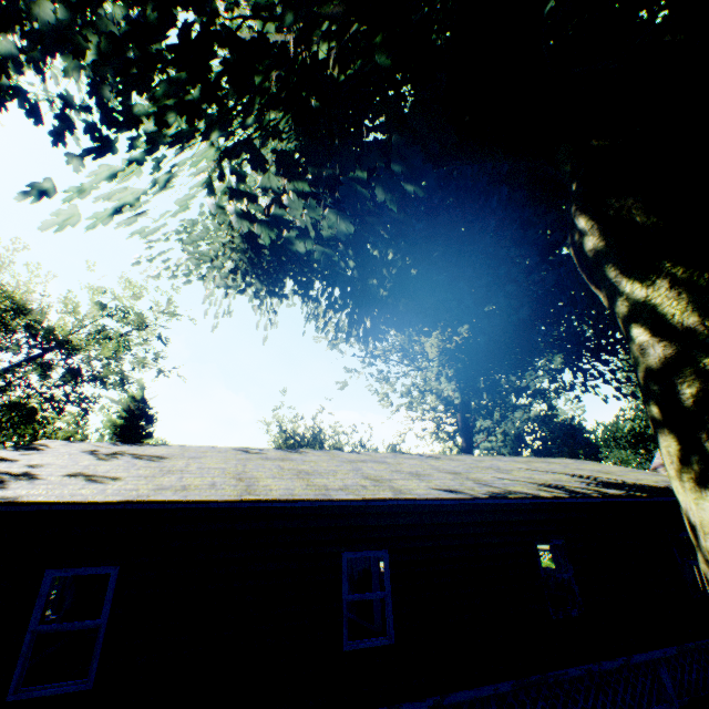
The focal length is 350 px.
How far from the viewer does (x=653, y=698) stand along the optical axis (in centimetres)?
820

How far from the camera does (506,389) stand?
2714 cm

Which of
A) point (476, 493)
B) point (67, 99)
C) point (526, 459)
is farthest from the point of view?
point (526, 459)

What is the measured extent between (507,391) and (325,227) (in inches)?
959

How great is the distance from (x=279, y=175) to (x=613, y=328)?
1082cm

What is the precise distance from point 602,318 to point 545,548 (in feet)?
265

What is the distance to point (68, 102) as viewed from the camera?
13.9ft

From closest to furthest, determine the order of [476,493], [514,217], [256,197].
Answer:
[476,493] → [256,197] → [514,217]

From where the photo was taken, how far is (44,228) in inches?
205

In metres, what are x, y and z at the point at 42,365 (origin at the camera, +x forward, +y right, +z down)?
(19.30, -16.98, 0.57)

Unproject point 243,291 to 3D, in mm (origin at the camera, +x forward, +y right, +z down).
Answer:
(10922, -3430, -1928)

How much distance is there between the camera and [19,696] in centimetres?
506

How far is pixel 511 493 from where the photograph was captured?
798 cm

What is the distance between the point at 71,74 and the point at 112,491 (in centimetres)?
576

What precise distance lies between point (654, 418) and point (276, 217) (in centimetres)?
669

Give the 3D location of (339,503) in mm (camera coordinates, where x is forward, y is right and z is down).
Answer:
(6520, -275, 2740)

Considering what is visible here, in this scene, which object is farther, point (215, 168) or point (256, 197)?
point (256, 197)

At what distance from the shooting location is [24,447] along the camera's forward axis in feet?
30.5

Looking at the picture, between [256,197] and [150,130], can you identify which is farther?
[256,197]

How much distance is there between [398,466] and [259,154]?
342 inches

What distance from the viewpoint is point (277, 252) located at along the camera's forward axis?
30.7 ft

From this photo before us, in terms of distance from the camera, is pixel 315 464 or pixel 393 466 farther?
pixel 393 466

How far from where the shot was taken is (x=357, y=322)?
39.4ft
